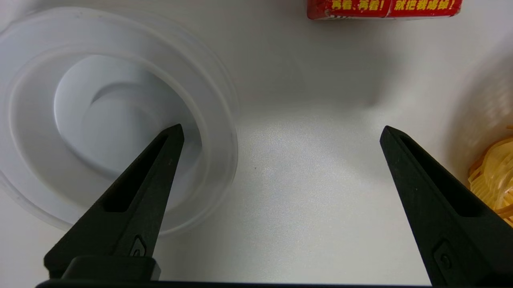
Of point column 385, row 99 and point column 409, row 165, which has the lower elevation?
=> Point column 385, row 99
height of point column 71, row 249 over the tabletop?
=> 0.092 metres
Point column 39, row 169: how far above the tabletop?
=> 0.021 metres
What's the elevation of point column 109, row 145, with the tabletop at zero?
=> 0.016 metres
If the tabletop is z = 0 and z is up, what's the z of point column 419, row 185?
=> 0.066 metres
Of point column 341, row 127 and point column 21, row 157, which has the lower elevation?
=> Point column 341, row 127
